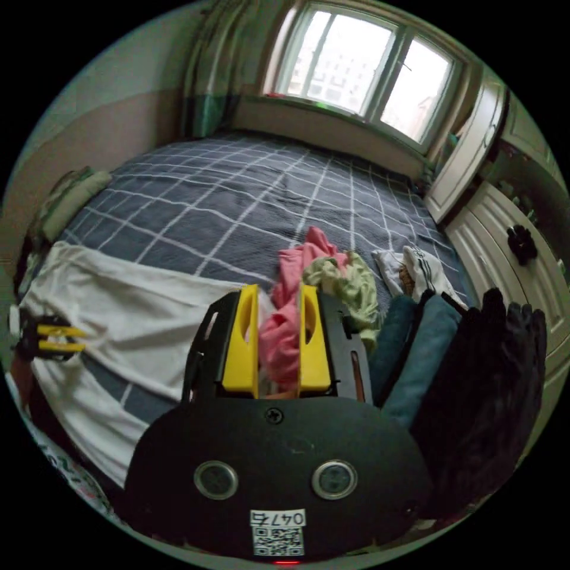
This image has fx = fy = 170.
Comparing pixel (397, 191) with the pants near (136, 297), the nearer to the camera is the pants near (136, 297).
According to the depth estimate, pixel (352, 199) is 682 mm from the camera.
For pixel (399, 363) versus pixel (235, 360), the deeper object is pixel (399, 363).
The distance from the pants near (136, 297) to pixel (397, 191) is 1538 mm.
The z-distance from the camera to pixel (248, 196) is 524 mm.
